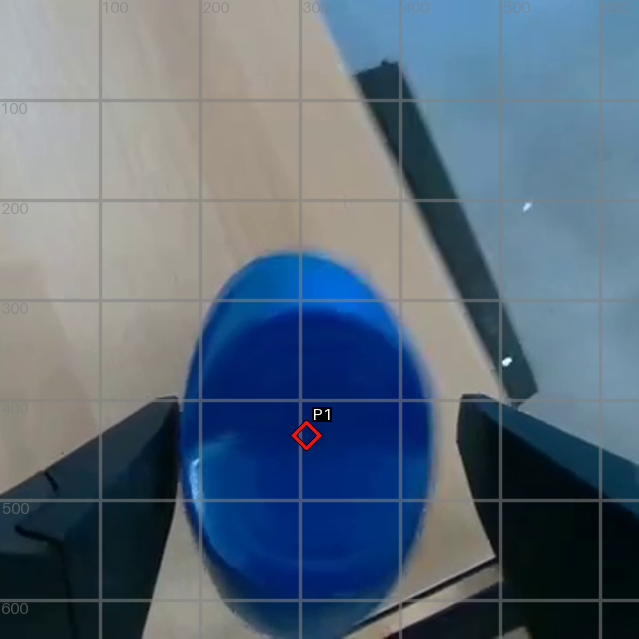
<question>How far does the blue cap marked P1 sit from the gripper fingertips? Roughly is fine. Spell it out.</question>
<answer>twenty-six millimetres</answer>
